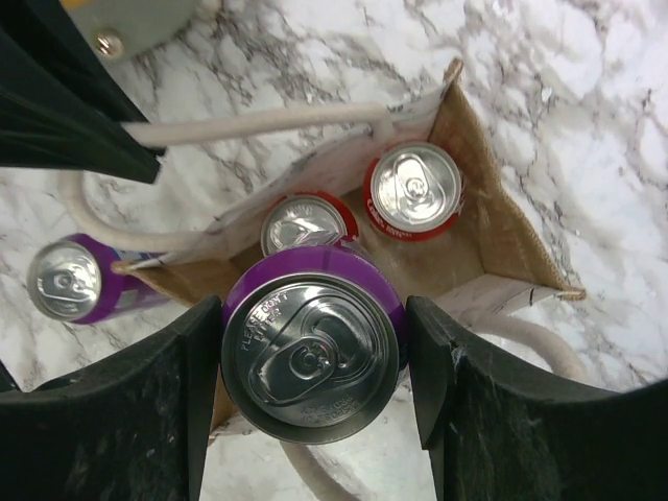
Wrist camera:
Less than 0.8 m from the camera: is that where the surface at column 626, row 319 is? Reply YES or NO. YES
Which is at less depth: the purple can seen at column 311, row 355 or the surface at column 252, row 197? I'd say the purple can seen at column 311, row 355.
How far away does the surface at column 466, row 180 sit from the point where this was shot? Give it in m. 0.249 m from the camera.
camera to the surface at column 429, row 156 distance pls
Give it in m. 0.247 m from the camera.
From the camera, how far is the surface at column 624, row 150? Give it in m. Roughly 0.344 m from the viewpoint.
